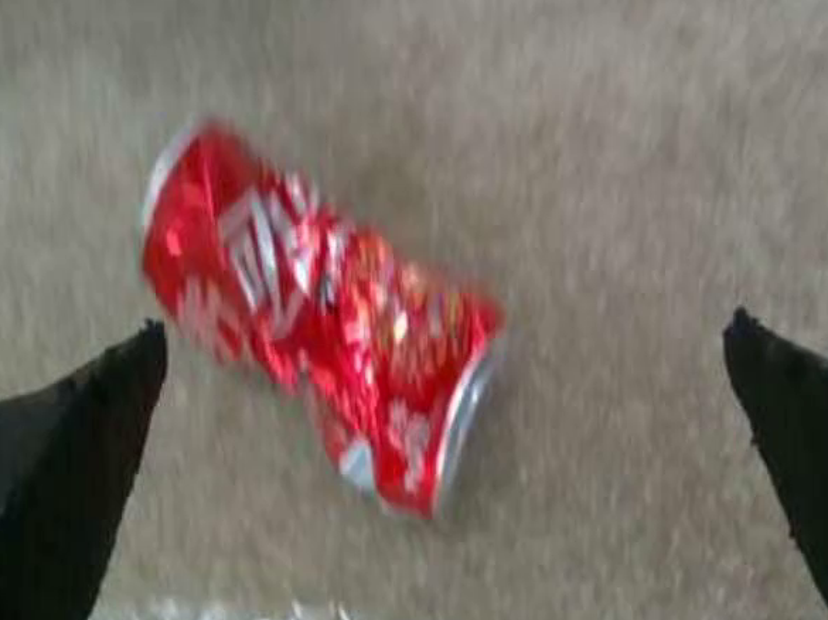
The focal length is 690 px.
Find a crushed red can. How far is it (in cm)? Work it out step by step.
Pixel: (288, 288)
Edges: (143, 208), (470, 423)
Span in the image = √((470 - 143)² + (423 - 208)²) = 391 px
True span ≈ 12.3 cm
Distance from the camera = focal length · true span / span in the image = 690 · 12.3 / 391 = 21.7 cm
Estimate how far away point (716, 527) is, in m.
0.249
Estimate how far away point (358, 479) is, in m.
0.238
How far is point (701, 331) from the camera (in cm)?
26.7
